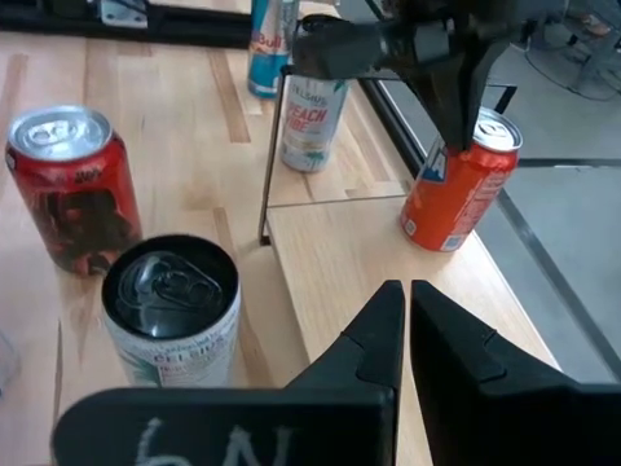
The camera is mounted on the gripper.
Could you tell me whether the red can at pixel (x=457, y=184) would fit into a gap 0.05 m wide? No
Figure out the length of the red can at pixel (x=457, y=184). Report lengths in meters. 0.132 m
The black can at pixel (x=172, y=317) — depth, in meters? 0.175 m
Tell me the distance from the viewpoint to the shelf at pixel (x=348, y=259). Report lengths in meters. 0.357 m
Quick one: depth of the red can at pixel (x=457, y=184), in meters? 0.328 m
